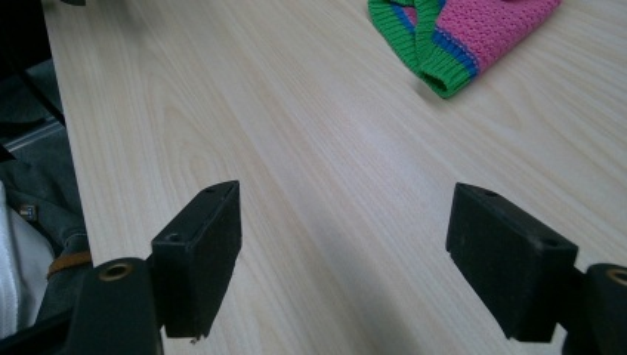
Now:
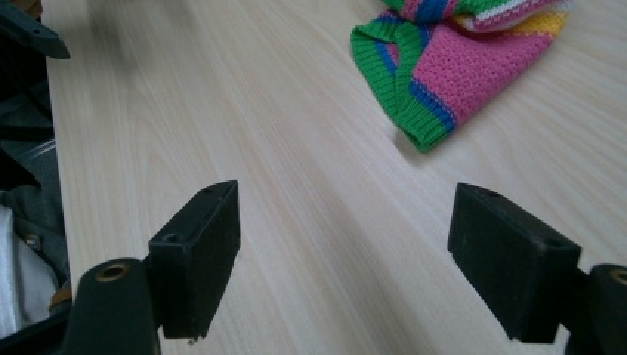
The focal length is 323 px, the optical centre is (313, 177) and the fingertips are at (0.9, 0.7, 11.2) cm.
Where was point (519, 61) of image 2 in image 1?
[534, 15]
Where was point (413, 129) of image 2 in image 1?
[438, 73]
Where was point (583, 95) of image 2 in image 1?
[592, 49]
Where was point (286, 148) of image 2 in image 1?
[309, 98]
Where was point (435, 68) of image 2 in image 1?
[458, 18]
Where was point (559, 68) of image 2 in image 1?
[567, 27]
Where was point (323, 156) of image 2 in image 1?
[347, 104]
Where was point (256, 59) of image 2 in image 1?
[272, 21]
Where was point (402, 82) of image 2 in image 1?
[422, 37]
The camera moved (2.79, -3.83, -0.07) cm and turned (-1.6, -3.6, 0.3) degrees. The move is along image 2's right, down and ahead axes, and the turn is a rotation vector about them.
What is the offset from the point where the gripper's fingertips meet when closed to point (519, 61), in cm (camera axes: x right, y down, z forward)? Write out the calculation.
In image 1: (534, 15)
Lens distortion: small
Without the rotation = (534, 15) rotated by (1.6, 3.6, -0.3) degrees = (568, -6)
Parallax in y = -6 - 61 = -67 px
Pixels from centre = -6 - 177 = -183 px
Depth = (focal length * move down - pixels from centre * move ahead) / parallax = (323 * (-3.83) - (-183) * (-0.07)) / (-67) = (-1237.09 - 12.81) / (-67) = -1249.9 / (-67) = 18.7 cm
Right of the camera ~ 12.1 cm
Down from the camera ~ -6.8 cm
From the fingertips = (right, down, depth) - fingertips = (12.1, -6.8, 18.7) - (0.9, 0.7, 11.2) = (11.2, -7.5, 7.5) cm
Between the fingers? no
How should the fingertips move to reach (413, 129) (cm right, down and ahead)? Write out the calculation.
In image 1: (438, 73)
Lens distortion: small
Without the rotation = (438, 73) rotated by (1.6, 3.6, -0.3) degrees = (463, 59)
Parallax in y = 59 - 129 = -70 px
Pixels from centre = 59 - 177 = -118 px
Depth = (focal length * move down - pixels from centre * move ahead) / parallax = (323 * (-3.83) - (-118) * (-0.07)) / (-70) = (-1237.09 - 8.26) / (-70) = -1245.35 / (-70) = 17.8 cm
Right of the camera = (x - centre x) * depth / focal length = (413 - 313) * 17.8 / 323 = 5.5 cm
Down from the camera = (y - centre y) * depth / focal length = (129 - 177) * 17.8 / 323 = -2.6 cm
From the fingertips = (right, down, depth) - fingertips = (5.5, -2.6, 17.8) - (0.9, 0.7, 11.2) = (4.6, -3.3, 6.6) cm
Between the fingers? no
